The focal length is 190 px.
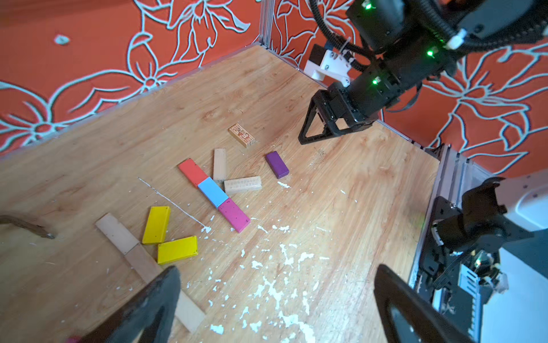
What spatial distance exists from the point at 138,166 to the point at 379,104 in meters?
0.452

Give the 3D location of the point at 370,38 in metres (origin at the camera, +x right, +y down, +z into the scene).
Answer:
(0.112, -0.143, 0.231)

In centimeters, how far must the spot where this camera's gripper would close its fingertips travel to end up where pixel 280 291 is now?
26.7

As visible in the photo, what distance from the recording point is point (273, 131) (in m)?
0.503

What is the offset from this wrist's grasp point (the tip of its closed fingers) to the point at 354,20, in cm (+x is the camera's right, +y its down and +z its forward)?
(9.0, -21.1, 13.2)

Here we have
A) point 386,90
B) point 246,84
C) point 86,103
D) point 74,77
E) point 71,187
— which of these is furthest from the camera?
point 246,84

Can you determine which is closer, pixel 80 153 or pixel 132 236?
pixel 132 236

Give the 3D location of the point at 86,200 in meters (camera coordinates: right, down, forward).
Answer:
(-0.340, 0.059, 0.341)

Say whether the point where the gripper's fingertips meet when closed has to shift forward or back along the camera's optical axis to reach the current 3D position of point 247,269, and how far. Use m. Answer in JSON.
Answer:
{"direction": "forward", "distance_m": 0.232}

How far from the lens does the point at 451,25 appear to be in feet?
0.644

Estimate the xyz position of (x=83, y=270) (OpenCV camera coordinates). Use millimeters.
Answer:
(-294, 149, 290)

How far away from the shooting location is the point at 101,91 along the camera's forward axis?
0.431 metres

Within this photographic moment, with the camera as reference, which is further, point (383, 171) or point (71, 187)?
point (383, 171)

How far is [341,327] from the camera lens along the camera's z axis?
0.308 metres

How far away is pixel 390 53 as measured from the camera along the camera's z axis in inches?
9.62

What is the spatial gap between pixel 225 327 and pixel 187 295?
0.235 ft

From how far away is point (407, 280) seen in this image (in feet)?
1.194

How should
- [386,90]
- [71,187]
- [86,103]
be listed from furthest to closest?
[86,103] → [71,187] → [386,90]

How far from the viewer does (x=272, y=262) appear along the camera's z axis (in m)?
0.340

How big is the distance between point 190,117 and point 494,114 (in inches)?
31.04

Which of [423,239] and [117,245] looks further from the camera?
[423,239]

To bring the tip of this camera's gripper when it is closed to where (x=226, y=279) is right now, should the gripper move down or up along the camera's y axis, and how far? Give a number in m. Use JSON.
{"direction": "down", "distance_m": 0.124}

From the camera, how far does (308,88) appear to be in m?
0.630

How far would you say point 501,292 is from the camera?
0.379 m

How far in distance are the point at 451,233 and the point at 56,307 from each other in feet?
2.175

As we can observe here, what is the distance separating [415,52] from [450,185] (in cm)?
45.7

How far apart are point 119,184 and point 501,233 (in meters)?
0.671
